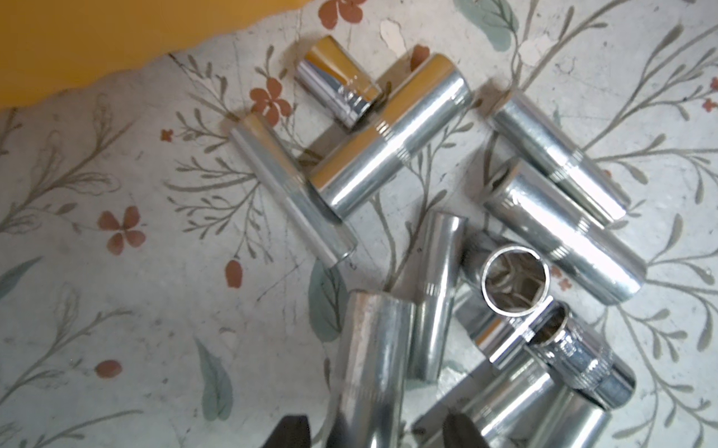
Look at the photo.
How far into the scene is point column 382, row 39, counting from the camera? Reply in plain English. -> The camera is 4in from point column 382, row 39.
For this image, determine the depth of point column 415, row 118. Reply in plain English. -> Looks like 4in.
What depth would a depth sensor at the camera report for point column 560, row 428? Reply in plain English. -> Maybe 4in.
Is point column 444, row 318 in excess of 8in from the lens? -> no
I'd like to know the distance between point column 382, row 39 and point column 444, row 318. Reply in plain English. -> Roughly 3in in a straight line.
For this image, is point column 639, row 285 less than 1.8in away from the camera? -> no
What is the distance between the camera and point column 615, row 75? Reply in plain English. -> 4in.
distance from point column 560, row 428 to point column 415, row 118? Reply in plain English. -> approx 4in
